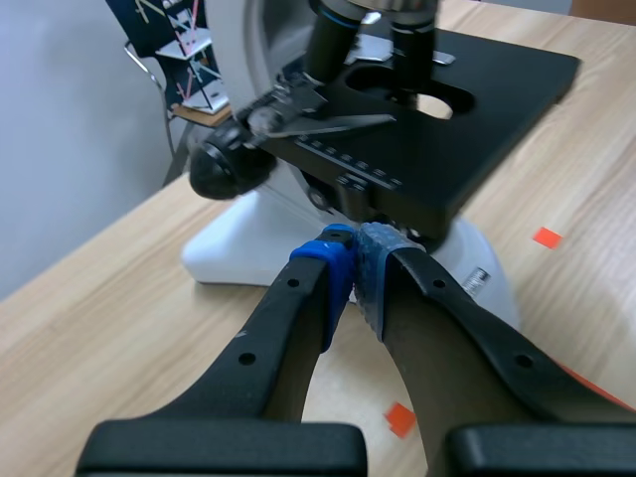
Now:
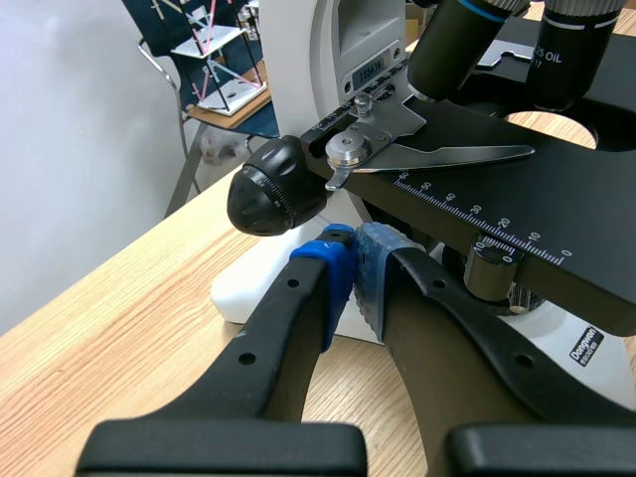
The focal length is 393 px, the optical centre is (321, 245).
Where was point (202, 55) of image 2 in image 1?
[185, 56]
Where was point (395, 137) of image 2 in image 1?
[303, 112]
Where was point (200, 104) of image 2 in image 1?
[184, 103]
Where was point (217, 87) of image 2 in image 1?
[200, 87]
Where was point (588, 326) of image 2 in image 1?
[476, 267]
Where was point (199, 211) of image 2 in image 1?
[177, 193]
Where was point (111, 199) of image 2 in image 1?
[99, 195]
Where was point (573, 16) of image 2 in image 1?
[407, 24]
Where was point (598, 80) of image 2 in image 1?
[451, 71]
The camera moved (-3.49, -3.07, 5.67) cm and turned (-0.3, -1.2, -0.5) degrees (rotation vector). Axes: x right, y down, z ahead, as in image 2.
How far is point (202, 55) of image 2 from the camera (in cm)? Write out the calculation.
Match in image 1: (185, 56)
Lens distortion: small
With the camera's turn undone = (185, 56) rotated by (0.3, 1.2, 0.5) degrees = (195, 54)
Shift in x = 195 - 202 = -7 px, too small to triangulate
Depth by eye ~ 108.3 cm
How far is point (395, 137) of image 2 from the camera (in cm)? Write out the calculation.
Match in image 1: (303, 112)
Lens distortion: small
With the camera's turn undone = (303, 112) rotated by (0.3, 1.2, 0.5) degrees = (312, 110)
Shift in x = 312 - 395 = -83 px
Pixels from centre = 312 - 321 = -9 px
Depth = (focal length * move right - pixels from centre * move ahead) / shift = (393 * (-3.49) - (-9) * 5.67) / (-83) = (-1371.57 - (-51.03)) / (-83) = -1320.54 / (-83) = 15.9 cm
